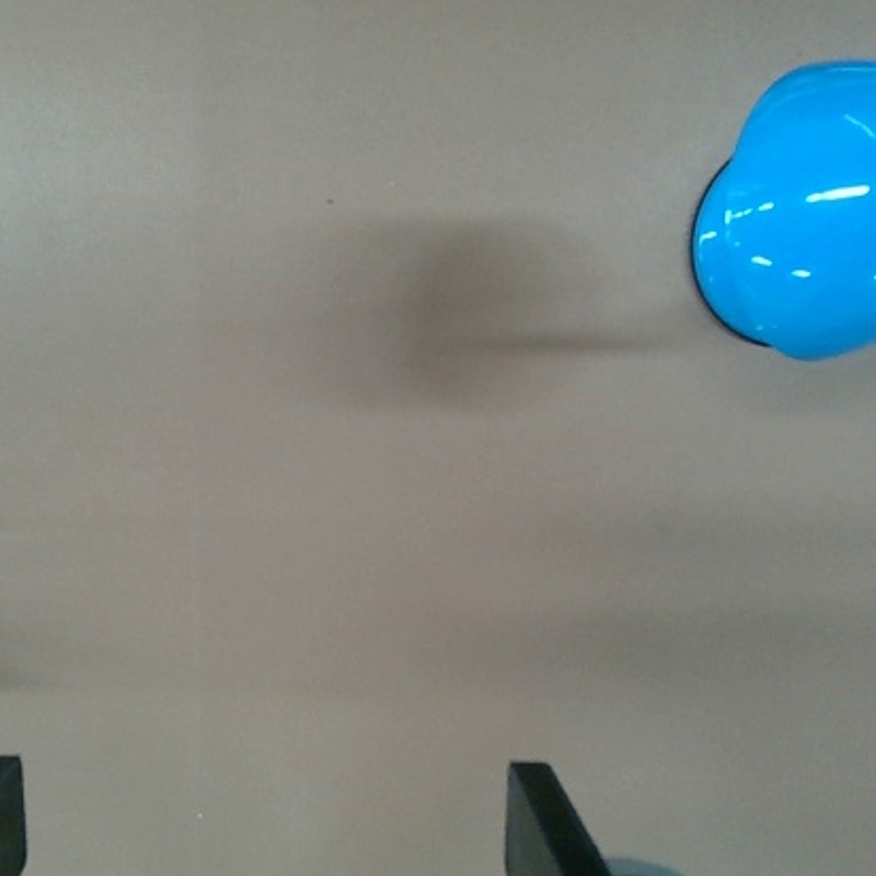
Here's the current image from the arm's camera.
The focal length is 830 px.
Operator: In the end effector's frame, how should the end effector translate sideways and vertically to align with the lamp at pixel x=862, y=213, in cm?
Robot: Go 20.9cm to the right and 14.1cm up.
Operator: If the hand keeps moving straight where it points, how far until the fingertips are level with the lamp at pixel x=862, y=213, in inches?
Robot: It's 5.9in.
